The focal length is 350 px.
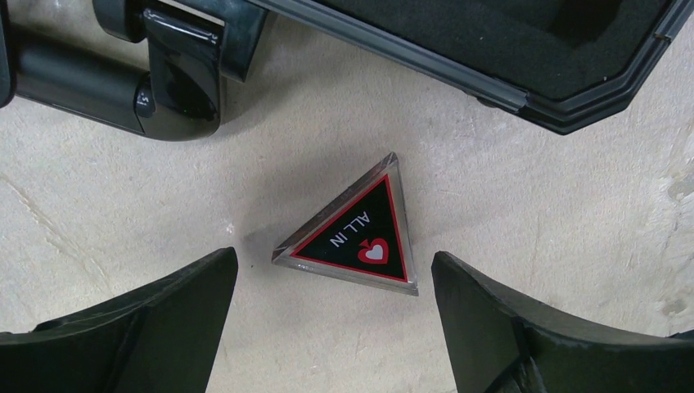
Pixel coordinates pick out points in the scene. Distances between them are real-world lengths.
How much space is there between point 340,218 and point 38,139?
0.12 metres

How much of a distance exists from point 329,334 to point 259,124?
0.12 m

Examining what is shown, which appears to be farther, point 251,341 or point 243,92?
point 251,341

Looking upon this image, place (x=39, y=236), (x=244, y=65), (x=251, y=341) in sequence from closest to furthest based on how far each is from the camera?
(x=244, y=65) < (x=39, y=236) < (x=251, y=341)

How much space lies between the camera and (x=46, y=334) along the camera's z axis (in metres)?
0.06

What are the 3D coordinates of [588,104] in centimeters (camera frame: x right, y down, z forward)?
(5.9, -2.3, 8.6)

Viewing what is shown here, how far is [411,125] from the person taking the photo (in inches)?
5.53

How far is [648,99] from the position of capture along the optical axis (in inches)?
5.56

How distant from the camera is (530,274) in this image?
0.586 feet

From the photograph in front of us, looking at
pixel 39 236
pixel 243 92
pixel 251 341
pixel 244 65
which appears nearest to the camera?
pixel 244 65

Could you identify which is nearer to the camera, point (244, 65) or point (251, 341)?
point (244, 65)

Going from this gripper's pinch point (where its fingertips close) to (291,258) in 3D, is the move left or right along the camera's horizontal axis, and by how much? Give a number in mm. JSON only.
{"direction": "left", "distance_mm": 19}

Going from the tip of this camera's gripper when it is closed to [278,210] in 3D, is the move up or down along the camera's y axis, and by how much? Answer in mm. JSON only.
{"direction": "up", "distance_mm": 19}

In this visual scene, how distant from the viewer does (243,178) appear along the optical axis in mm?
146

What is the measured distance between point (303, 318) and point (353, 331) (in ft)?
0.09

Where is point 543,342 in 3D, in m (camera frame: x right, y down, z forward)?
(0.035, 0.027, 0.065)

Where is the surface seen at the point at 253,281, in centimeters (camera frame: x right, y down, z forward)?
(-4.7, 4.0, 17.0)

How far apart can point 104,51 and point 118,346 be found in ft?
0.34

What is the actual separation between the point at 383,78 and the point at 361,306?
0.11m

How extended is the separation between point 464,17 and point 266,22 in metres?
0.04

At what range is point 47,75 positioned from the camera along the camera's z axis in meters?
0.10

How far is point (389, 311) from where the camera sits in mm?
184

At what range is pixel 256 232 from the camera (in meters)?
0.16

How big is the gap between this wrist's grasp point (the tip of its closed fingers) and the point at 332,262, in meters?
0.01

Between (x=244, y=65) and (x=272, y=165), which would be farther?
(x=272, y=165)

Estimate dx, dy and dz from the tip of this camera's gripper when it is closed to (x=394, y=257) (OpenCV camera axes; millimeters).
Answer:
(27, 3, 12)

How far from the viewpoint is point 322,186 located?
15.0 cm
